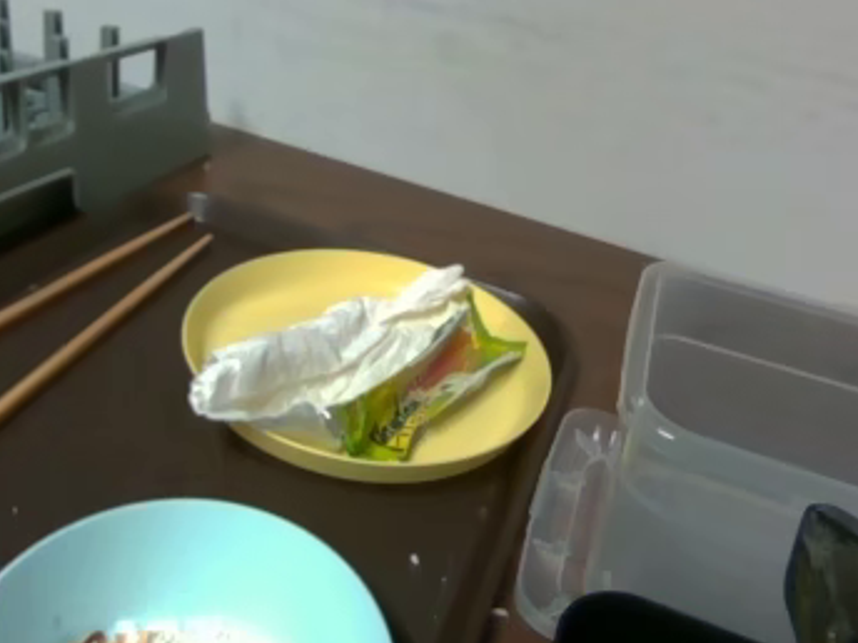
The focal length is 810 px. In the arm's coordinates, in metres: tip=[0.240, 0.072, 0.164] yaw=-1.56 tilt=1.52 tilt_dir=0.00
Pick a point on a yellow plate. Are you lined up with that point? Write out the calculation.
Yellow plate: at (273, 292)
Going straight down, the gripper lands: below the picture
Offset right in the picture ≈ -0.045 m
Offset up in the picture ≈ 0.330 m
Picture right, in the arm's axes = (cos(yaw), sin(yaw)) = (cos(-1.56), sin(-1.56)) = (0.011, -1.000)
Picture up, in the arm's axes = (-sin(yaw), cos(yaw)) = (1.000, 0.011)
Move = offset right × picture right + offset up × picture up = -0.045 × (0.011, -1.000) + 0.330 × (1.000, 0.011) = (0.330, 0.049) m
New position = tip + move = (0.240, 0.072) + (0.330, 0.049) = (0.570, 0.121) m
Distance to move = √(0.330² + 0.049²) = 0.334 m
Lined up (within 0.02 m)? 0.334 ≥ 0.02, so no
